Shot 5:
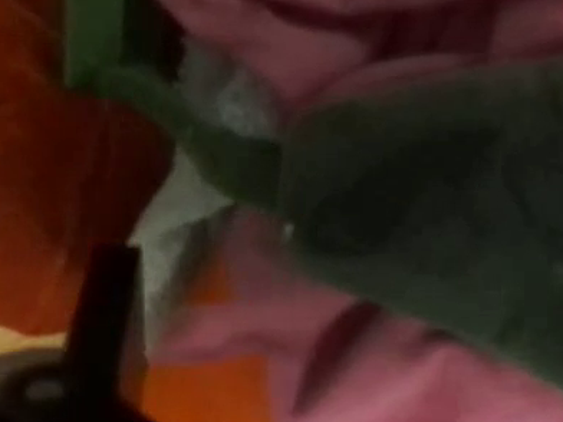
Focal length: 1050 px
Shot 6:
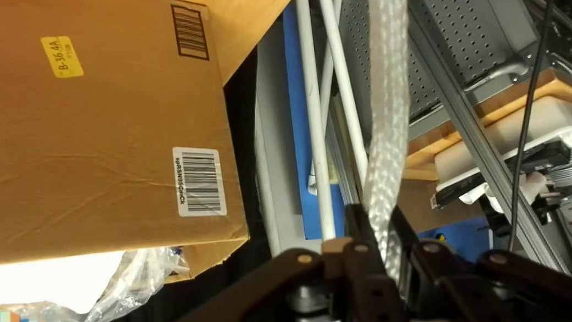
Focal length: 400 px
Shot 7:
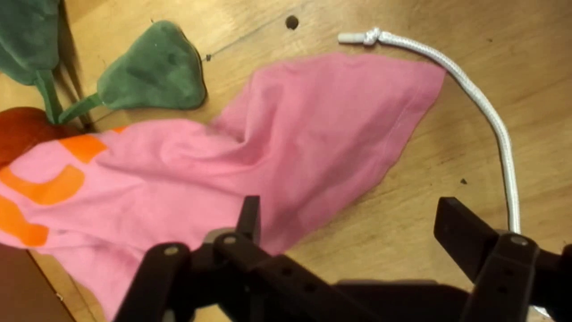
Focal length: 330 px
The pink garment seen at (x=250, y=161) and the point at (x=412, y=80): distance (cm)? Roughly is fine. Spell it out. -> Twelve centimetres.
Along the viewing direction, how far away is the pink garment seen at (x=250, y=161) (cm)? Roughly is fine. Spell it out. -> Twenty-three centimetres.
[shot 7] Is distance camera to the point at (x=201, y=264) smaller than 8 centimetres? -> Nope.
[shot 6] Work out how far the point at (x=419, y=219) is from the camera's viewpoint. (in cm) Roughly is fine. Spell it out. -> One hundred forty-nine centimetres.
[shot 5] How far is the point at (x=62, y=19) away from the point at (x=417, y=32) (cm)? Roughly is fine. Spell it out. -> Six centimetres.
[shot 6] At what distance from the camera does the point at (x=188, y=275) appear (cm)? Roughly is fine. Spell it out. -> Fifty-nine centimetres.
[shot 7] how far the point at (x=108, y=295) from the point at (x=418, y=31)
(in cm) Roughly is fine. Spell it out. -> Twenty-eight centimetres.
